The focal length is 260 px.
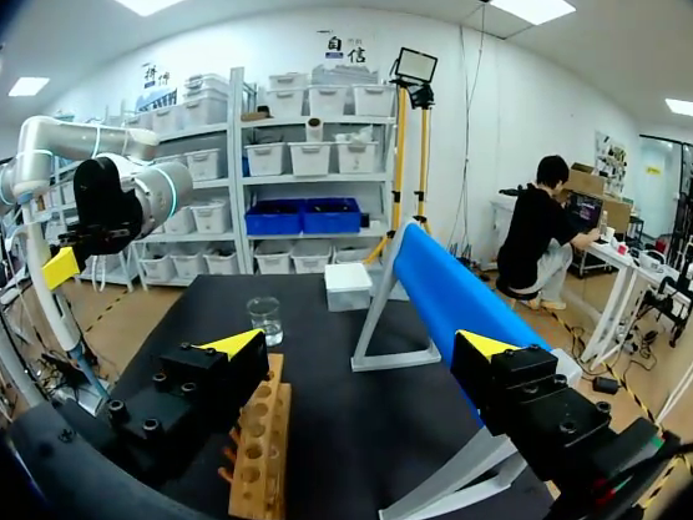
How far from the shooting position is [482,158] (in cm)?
229.1

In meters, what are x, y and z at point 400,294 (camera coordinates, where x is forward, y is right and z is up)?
(0.638, 0.133, -0.087)

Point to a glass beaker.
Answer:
(263, 317)

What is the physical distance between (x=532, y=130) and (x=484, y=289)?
10.450 feet

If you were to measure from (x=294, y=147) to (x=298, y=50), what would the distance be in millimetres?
1157

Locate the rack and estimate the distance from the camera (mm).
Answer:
(254, 443), 224 mm

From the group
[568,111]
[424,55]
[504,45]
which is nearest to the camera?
[424,55]

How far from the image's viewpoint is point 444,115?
82.68 inches

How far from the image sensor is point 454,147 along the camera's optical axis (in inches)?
87.60

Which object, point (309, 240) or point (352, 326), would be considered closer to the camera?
point (352, 326)

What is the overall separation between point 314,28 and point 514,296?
2.73 metres

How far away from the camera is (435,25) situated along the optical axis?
1700 millimetres

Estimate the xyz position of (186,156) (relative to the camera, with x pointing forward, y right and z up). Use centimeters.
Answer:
(167.3, -127.5, 78.0)

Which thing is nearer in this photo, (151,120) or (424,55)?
(424,55)

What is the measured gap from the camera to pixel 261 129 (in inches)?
78.06

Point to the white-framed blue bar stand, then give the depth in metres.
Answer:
(450, 306), 0.202 metres

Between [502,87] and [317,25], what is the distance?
200.9 cm

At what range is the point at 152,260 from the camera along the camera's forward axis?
1.87 meters

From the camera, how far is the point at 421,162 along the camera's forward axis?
74.20 inches

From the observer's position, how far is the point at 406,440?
0.30 meters
